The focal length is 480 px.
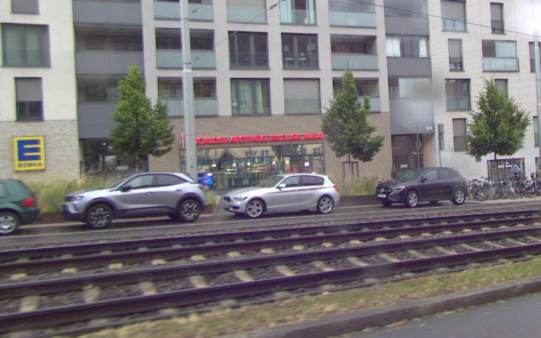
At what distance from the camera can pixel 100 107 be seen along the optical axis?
29213mm

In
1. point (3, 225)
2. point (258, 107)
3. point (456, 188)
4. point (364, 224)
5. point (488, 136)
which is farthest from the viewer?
point (258, 107)

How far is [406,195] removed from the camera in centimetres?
1911

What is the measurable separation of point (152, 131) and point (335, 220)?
41.1ft

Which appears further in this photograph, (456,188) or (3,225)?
(456,188)

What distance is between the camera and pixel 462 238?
29.3 feet

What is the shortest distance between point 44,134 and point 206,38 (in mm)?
11205

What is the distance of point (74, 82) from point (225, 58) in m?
8.83

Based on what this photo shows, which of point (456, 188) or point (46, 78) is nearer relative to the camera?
point (456, 188)

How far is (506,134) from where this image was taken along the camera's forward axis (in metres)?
25.5

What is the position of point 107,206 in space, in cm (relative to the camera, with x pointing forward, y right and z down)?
(1459, -459, 101)

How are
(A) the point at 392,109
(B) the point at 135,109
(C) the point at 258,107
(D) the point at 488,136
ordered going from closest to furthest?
(B) the point at 135,109 → (D) the point at 488,136 → (C) the point at 258,107 → (A) the point at 392,109

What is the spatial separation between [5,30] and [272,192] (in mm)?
20431

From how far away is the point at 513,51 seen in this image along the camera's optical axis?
3536 centimetres

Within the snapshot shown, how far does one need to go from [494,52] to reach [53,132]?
101ft

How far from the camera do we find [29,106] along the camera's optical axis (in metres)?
28.6

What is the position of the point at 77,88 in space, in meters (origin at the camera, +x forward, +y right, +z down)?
(30.61, -11.46, -4.70)

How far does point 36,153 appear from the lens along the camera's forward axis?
92.8 feet

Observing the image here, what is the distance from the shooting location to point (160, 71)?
1170 inches

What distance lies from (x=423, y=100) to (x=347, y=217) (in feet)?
78.3

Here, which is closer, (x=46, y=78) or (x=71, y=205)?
(x=71, y=205)

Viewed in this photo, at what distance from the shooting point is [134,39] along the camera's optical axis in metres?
30.8

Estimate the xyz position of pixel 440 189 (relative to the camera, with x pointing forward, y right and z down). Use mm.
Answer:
(20083, 7343, 865)
